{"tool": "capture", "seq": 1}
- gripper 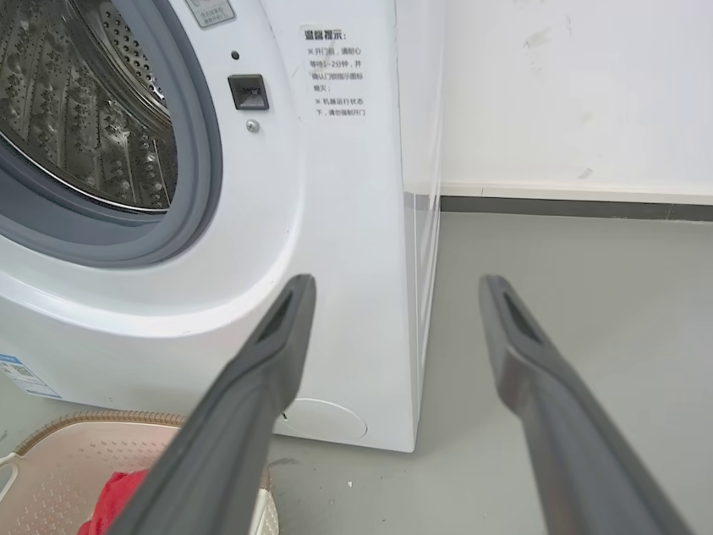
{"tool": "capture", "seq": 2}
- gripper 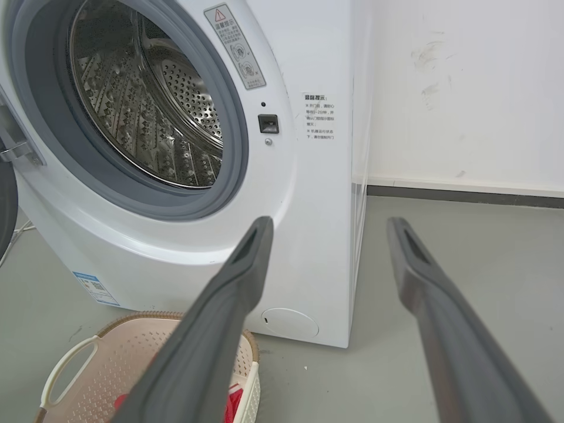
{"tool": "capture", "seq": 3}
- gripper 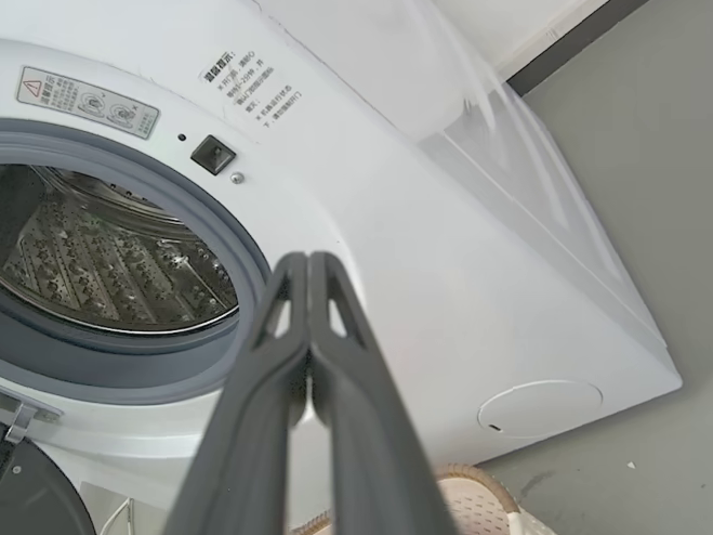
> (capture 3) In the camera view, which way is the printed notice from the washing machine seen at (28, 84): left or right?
right
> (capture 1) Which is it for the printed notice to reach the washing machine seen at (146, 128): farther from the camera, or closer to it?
farther
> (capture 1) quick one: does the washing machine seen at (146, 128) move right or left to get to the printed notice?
right
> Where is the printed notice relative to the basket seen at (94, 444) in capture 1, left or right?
right
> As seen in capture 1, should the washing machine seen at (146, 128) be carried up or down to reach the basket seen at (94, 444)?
down
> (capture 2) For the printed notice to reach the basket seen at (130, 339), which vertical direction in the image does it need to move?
down
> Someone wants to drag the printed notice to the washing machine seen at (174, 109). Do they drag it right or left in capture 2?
left
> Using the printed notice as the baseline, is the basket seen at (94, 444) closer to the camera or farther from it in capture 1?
farther
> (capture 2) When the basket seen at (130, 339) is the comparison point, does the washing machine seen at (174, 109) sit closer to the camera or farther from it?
farther
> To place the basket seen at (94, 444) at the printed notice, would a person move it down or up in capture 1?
up
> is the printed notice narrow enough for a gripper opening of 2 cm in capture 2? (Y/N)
N
